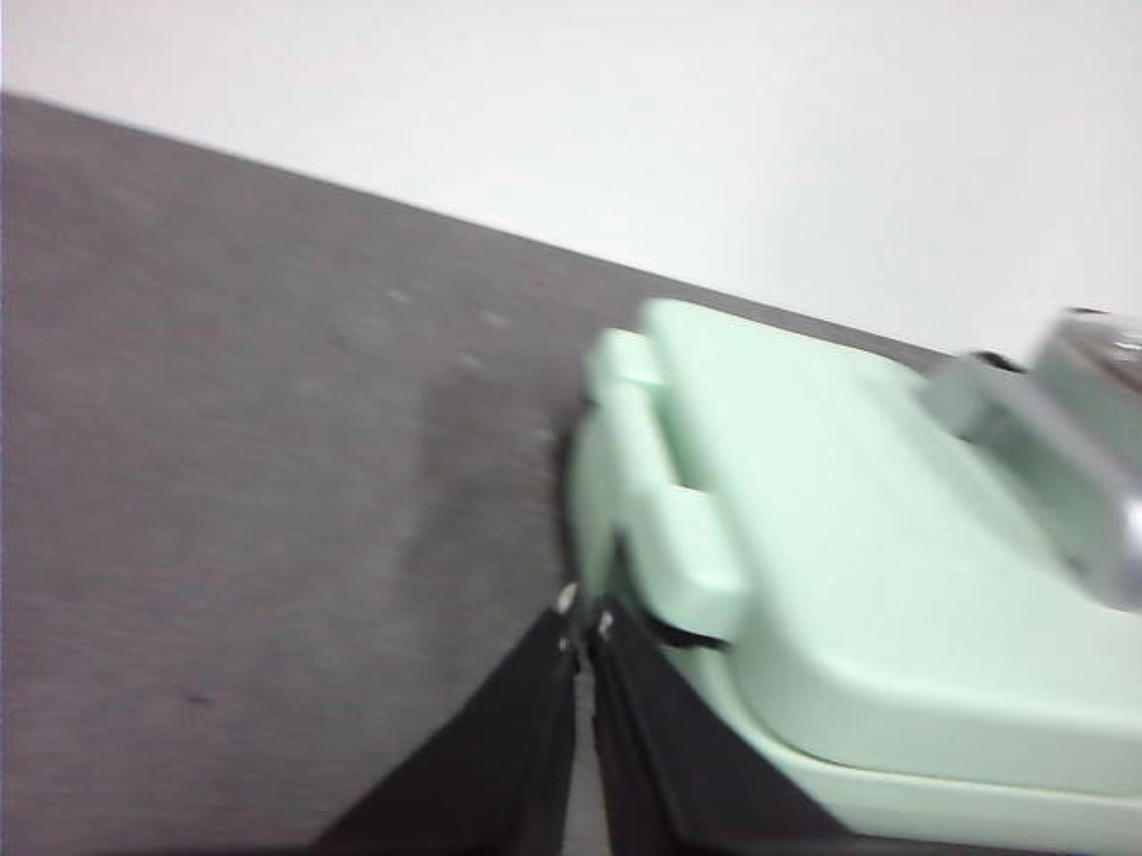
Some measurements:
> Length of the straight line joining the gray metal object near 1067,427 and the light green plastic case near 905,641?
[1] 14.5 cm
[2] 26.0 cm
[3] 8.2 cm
1
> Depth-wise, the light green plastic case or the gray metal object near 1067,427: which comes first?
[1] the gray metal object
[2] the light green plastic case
2
